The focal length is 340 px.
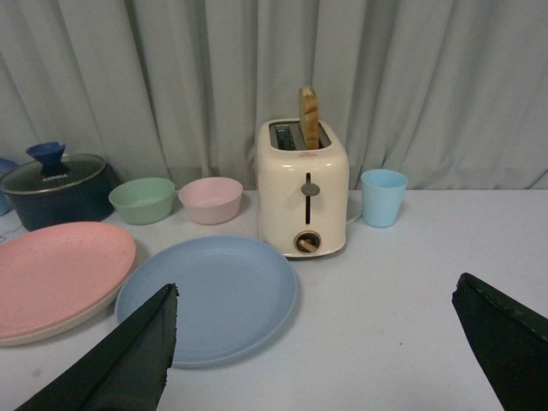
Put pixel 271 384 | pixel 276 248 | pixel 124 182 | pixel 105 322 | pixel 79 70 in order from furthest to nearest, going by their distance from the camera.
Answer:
pixel 124 182
pixel 79 70
pixel 276 248
pixel 105 322
pixel 271 384

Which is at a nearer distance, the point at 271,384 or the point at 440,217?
the point at 271,384

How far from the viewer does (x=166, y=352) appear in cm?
9.0

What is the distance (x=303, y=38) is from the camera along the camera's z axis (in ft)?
1.791

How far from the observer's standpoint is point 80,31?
21.10 inches

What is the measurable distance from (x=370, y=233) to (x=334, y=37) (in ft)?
1.057

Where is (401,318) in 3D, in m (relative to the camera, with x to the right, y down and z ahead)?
(0.157, 0.136, 0.421)

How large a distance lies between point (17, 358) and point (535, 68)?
84.4cm

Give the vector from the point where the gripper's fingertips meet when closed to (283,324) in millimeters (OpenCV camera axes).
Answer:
(4, 117, 316)

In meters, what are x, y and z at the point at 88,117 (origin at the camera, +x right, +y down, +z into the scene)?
(-0.347, -0.172, 0.631)

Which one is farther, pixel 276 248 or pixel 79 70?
pixel 79 70

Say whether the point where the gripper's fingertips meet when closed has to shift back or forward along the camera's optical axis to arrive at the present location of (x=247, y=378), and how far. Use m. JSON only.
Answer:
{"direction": "forward", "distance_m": 0.256}

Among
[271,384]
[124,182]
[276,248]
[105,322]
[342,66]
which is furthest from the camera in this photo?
[124,182]

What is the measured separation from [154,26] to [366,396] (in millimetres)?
596

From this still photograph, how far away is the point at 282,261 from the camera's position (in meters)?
0.478

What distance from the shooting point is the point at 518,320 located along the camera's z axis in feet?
0.249

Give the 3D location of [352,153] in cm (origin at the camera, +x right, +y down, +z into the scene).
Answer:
(15.0, -10.8, 65.7)

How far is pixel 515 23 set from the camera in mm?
520

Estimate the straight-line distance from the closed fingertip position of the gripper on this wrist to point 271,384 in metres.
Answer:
0.295

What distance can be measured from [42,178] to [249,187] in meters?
0.370

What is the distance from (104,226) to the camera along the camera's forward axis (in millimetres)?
562

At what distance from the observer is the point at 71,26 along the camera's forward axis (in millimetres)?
533

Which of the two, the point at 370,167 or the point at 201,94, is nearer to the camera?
the point at 201,94

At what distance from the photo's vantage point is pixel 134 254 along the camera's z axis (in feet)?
1.643

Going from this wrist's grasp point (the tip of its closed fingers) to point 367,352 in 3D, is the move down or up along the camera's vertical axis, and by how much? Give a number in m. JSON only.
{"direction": "down", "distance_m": 0.138}

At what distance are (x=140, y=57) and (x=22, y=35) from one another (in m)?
0.191

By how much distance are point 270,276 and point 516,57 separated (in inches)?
20.79
